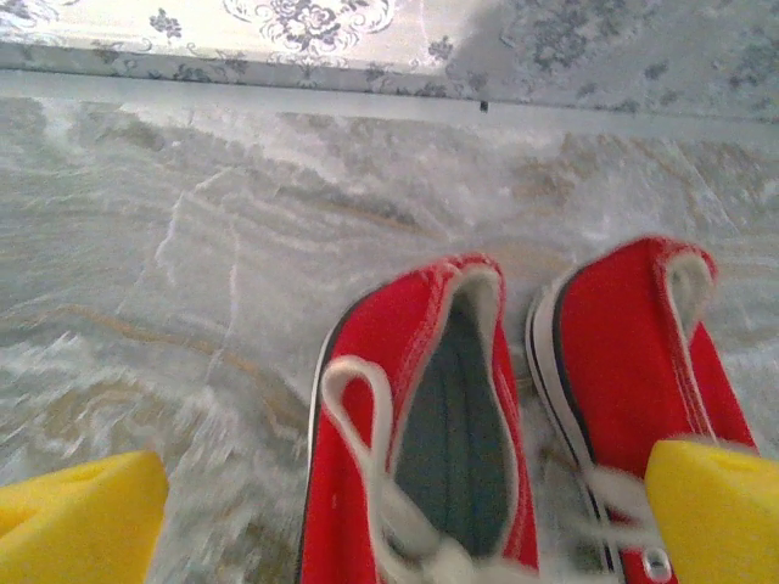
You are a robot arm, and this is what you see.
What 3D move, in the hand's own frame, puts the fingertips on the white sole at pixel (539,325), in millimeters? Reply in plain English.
The fingertips will meet the white sole at pixel (539,325) after a gripper-frame move of 55 mm to the right, 22 mm down and 97 mm forward.

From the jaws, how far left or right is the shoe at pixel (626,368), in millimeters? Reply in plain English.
I'd say 73 mm to the right.

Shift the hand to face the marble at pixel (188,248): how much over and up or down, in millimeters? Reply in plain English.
83 mm to the left and 8 mm up in the gripper frame.

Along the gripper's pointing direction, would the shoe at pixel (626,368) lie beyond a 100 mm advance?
No.

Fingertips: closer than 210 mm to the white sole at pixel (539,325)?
Yes.

